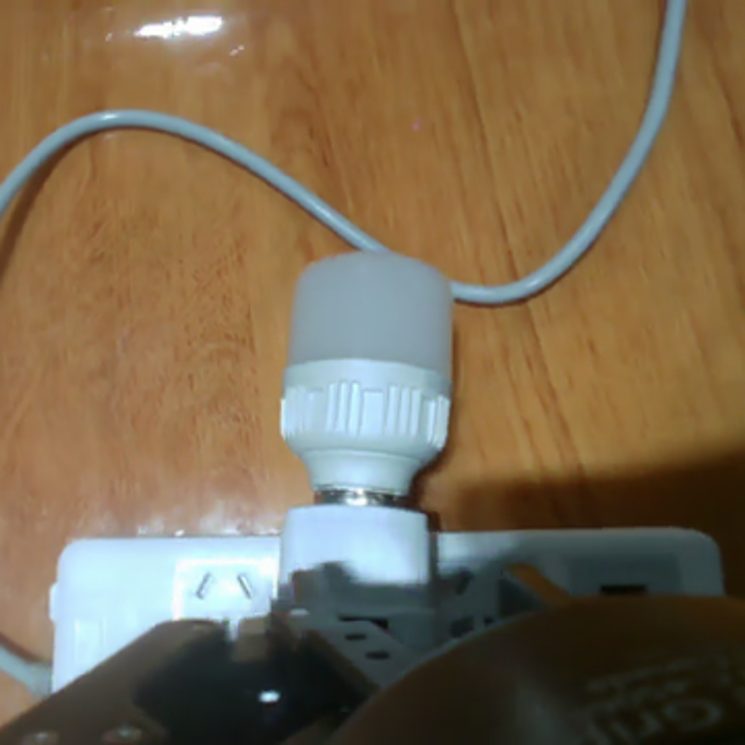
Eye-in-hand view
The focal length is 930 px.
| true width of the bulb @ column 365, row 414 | 46 mm. |
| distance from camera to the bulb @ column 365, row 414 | 251 mm. |
